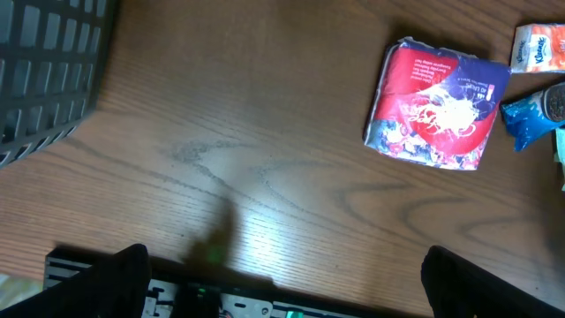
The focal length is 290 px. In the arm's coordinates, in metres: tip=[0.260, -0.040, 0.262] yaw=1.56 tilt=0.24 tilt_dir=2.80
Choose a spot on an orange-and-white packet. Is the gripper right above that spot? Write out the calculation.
Orange-and-white packet: at (538, 49)
Where the gripper would land: (267, 135)
Gap right in the image ~ 0.306 m
Gap up in the image ~ 0.105 m
Image right, in the arm's axes = (cos(yaw), sin(yaw)) = (cos(1.56), sin(1.56)) = (0.011, 1.000)
Image up, in the arm's axes = (-sin(yaw), cos(yaw)) = (-1.000, 0.011)
Move = gap right * image right + gap up * image up = 0.306 * (0.011, 1.000) + 0.105 * (-1.000, 0.011) = (-0.102, 0.307) m
Target = tip + move = (0.260, -0.040) + (-0.102, 0.307) = (0.158, 0.267) m
Length of the move = sqrt((-0.102)**2 + 0.307**2) = 0.324 m
Lined up (within 0.02 m)? 0.324 >= 0.02, so no
